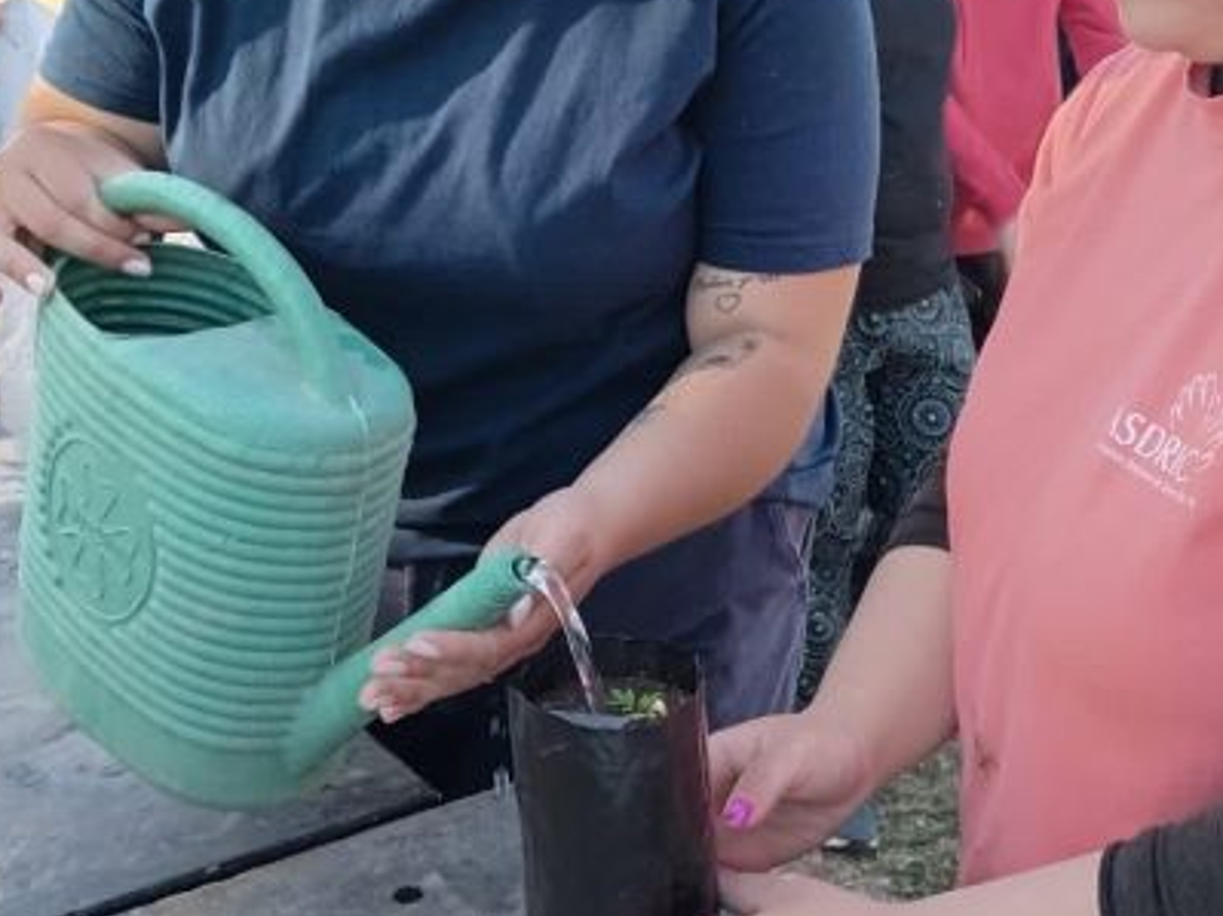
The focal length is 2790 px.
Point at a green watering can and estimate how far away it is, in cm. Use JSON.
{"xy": [213, 510], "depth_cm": 137.9}
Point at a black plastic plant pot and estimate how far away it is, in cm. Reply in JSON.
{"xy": [605, 853], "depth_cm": 121.7}
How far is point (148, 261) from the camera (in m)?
1.560
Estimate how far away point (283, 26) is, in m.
1.690
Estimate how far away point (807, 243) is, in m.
1.716
